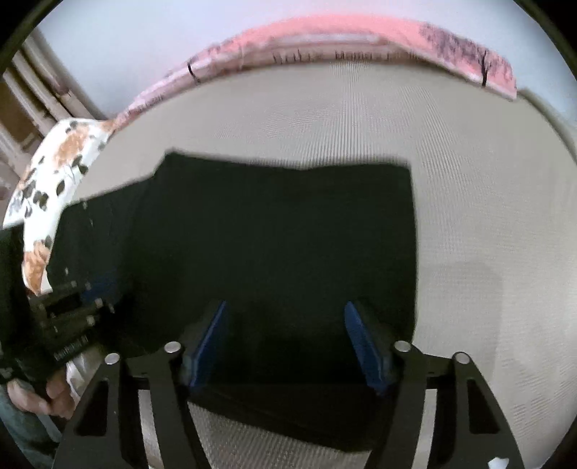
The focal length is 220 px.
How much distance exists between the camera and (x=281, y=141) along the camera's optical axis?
0.693 feet

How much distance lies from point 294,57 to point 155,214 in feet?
1.14

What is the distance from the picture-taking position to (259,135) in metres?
0.23

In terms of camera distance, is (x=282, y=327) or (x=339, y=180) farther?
(x=339, y=180)

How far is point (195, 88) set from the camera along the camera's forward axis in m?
0.37

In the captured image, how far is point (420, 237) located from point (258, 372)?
5.57 inches

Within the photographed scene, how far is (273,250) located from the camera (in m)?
0.16

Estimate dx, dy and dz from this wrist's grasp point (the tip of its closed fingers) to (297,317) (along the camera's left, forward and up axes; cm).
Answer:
(-0.5, 0.4, -0.8)

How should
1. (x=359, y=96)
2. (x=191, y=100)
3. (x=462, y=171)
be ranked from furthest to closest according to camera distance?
1. (x=191, y=100)
2. (x=359, y=96)
3. (x=462, y=171)

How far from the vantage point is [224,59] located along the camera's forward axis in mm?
304

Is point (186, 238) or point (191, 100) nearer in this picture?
point (186, 238)

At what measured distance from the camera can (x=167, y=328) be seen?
0.15m

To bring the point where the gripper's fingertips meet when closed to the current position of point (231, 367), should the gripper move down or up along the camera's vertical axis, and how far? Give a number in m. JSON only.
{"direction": "down", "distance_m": 0.044}

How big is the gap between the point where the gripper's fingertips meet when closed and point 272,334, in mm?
22

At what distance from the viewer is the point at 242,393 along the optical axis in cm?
11.2

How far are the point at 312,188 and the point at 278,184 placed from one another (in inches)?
1.18

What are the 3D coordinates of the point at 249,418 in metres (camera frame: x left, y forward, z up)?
(0.023, 0.104, -0.105)

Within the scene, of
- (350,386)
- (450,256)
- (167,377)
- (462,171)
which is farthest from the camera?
(462,171)

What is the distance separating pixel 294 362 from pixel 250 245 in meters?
0.09

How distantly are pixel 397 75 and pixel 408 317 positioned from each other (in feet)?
1.11

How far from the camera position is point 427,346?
10.7cm

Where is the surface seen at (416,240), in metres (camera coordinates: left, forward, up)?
(-0.089, 0.135, 0.003)

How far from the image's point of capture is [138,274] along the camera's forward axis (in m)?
0.18

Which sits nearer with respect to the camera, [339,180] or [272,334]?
[272,334]

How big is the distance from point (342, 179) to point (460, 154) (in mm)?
130

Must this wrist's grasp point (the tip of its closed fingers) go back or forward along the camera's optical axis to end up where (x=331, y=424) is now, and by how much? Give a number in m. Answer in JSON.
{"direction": "back", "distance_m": 0.037}

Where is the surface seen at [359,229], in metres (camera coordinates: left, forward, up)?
(-0.050, 0.148, 0.010)
